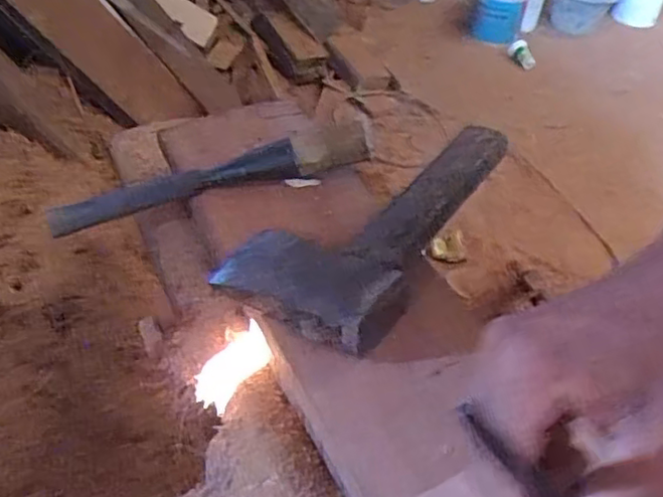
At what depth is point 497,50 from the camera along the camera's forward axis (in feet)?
7.63

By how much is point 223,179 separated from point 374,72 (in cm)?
163.6

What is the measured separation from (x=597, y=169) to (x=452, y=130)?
49.7 cm

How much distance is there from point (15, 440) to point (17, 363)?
101 millimetres

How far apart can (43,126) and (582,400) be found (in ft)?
3.77

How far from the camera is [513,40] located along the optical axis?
239.1 cm

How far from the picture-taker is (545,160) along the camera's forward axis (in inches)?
80.06

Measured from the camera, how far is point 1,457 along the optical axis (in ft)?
2.02

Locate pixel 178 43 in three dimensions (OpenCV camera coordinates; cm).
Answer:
(-31.3, -41.9, 137.7)

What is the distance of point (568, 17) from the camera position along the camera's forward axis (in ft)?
8.51

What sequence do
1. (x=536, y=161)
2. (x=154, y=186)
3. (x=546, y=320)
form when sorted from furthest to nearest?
(x=536, y=161) → (x=154, y=186) → (x=546, y=320)

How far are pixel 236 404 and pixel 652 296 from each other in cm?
28.8

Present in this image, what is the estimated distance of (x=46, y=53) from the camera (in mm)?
1227

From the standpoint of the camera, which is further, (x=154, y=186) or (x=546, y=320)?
(x=154, y=186)

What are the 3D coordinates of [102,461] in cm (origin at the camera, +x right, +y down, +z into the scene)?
(-23.4, 21.7, 68.6)

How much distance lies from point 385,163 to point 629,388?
161.2 centimetres

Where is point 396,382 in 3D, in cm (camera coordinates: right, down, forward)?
(3.8, 7.9, 39.4)

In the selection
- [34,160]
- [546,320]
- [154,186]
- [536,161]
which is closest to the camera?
[546,320]

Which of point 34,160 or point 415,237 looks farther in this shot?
point 34,160

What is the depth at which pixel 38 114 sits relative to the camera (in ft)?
3.84

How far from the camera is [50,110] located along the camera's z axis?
1.20 meters

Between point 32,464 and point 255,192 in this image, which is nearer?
point 255,192

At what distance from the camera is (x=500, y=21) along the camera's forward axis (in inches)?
92.68
